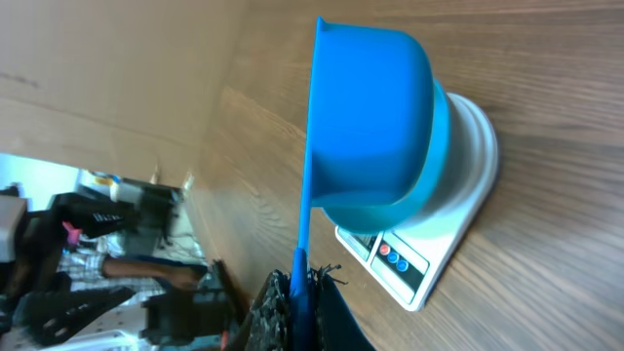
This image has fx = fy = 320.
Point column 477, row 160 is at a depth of 0.28 m.
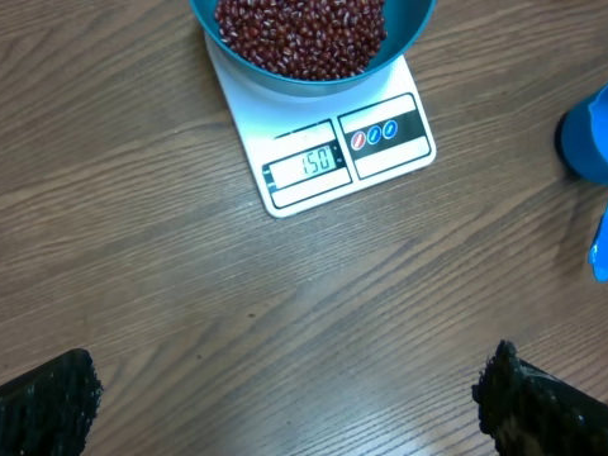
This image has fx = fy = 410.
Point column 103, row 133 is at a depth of 0.34 m.
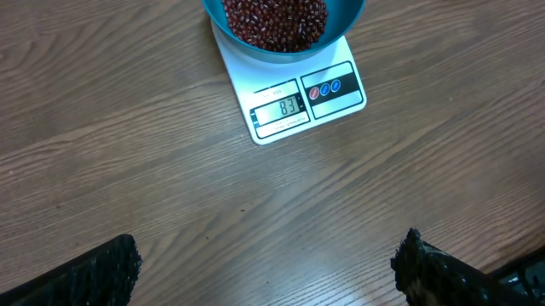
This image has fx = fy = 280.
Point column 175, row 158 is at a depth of 0.34 m.
